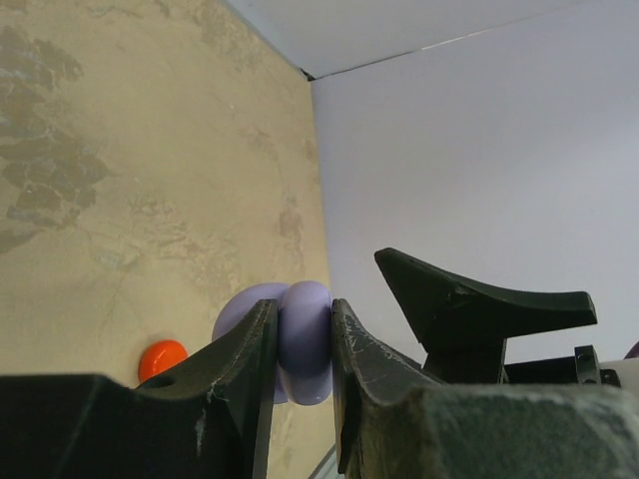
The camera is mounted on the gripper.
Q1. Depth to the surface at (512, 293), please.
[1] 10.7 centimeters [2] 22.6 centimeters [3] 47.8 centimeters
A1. [2]

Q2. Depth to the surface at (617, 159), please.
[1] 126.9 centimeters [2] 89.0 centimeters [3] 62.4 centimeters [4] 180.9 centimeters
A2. [3]

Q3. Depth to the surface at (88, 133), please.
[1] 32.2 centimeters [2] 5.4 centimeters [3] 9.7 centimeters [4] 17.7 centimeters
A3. [1]

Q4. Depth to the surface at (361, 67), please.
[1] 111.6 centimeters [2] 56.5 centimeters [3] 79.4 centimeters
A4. [3]

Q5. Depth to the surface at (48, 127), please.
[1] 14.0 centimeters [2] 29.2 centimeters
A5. [2]

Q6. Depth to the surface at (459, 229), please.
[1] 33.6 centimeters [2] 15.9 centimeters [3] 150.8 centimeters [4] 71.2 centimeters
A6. [4]

